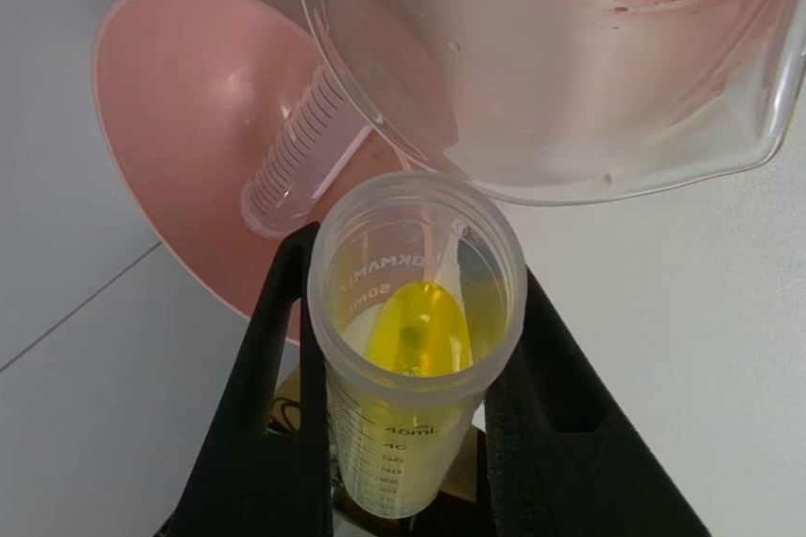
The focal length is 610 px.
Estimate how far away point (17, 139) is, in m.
0.290
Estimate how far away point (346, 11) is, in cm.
12.3
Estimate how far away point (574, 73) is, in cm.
20.3
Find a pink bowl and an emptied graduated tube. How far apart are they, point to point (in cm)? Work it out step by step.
Pink bowl: pixel (203, 57), depth ~ 24.0 cm
Emptied graduated tube: pixel (325, 130), depth ~ 21.4 cm
Difference across the image ~ 6.0 cm
Depth difference = 24.0 - 21.4 = 2.6 cm
Total distance = sqrt(difference across the image**2 + depth difference**2) = sqrt(6.0**2 + 2.6**2) = 6.5 cm
